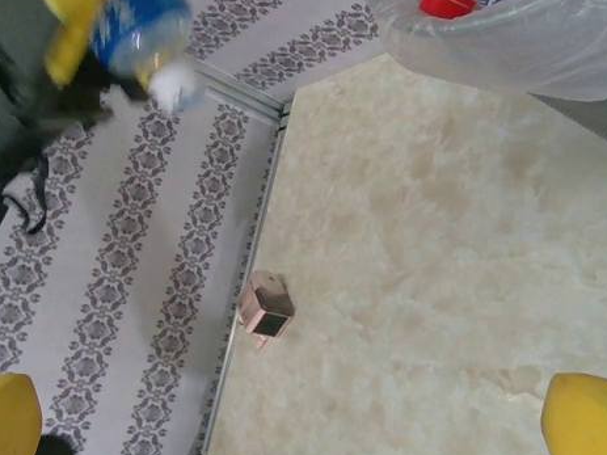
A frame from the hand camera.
Q: Q: distance between pixel (455, 101) and pixel (215, 219) (mm)?
A: 511 mm
Q: Is pixel (201, 283) or is pixel (455, 101) the farther one from the camera?
A: Pixel (201, 283)
Q: How far is pixel (192, 114) away from pixel (201, 283) (mm)?
A: 313 mm
